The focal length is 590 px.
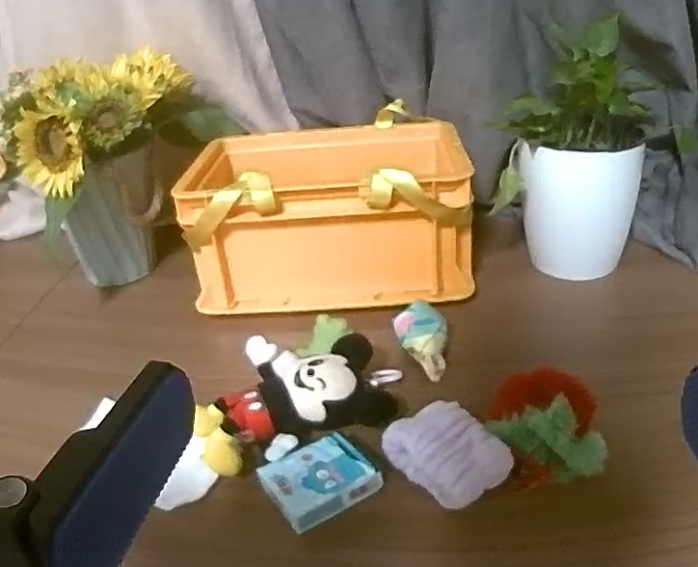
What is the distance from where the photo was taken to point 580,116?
1.769 ft

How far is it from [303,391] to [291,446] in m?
0.050

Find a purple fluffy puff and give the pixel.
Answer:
(446, 456)

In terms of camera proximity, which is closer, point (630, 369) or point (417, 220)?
point (630, 369)

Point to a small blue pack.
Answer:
(321, 481)

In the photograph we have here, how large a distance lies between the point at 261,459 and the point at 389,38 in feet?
1.621

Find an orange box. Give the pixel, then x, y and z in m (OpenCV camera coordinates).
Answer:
(332, 226), at (-0.016, -0.054, 0.565)

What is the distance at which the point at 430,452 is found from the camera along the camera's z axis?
38.2 centimetres

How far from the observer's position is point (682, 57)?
0.541 m

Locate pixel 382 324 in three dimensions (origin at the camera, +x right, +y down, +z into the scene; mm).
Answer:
(32, 40, 585)

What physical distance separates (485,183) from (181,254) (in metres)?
0.404

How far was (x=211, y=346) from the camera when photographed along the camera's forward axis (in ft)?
1.899

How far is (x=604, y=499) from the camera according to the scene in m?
0.370

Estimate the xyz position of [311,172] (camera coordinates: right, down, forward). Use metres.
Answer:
(-0.046, -0.132, 0.708)

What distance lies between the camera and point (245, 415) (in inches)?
17.34

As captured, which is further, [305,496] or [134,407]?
[305,496]

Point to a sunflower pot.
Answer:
(103, 190)

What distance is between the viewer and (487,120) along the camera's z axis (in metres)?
0.672

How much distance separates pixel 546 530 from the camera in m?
0.360

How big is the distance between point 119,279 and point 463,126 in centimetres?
46.0

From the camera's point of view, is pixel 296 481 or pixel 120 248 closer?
pixel 296 481

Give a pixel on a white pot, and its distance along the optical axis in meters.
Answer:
(582,201), 0.557 meters

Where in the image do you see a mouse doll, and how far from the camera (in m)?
(301, 389), 0.451 m
